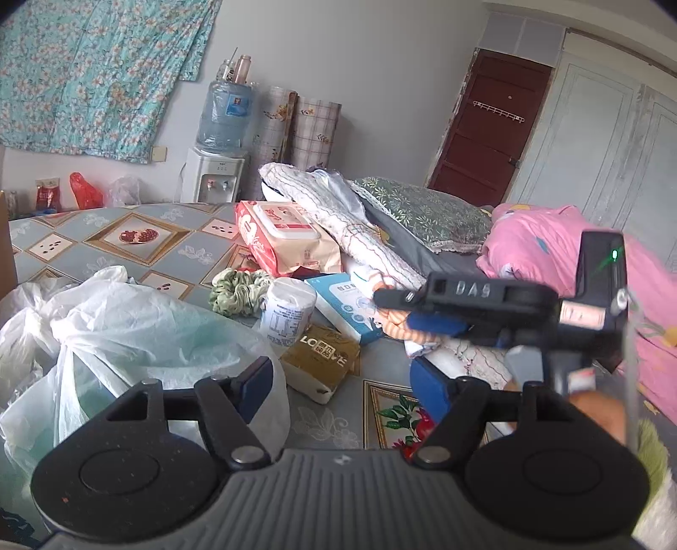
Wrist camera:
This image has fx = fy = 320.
90 cm — is the blue-and-white box at (347,304) closer than that to the camera?
Answer:
yes
what's the gap in depth from the green scrunchie at (237,292) to the surface at (514,227)
Answer:
about 30.4 cm
Estimate the depth separation of the white roll at (287,313) relative to the white plastic bag at (139,338).
Answer:
about 14.1 cm
